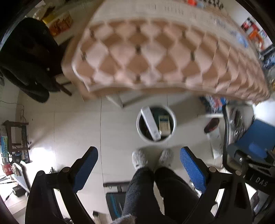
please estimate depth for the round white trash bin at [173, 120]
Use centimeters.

Approximately 61.6 centimeters.

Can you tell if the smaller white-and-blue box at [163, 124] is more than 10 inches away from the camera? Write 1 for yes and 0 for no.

1

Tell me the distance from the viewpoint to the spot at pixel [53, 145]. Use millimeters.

Approximately 821 millimeters.

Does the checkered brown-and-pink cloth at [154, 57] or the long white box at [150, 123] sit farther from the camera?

The long white box.

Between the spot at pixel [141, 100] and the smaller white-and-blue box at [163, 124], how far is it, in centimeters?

Approximately 34.9 centimeters.

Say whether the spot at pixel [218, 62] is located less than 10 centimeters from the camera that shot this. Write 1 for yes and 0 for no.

0

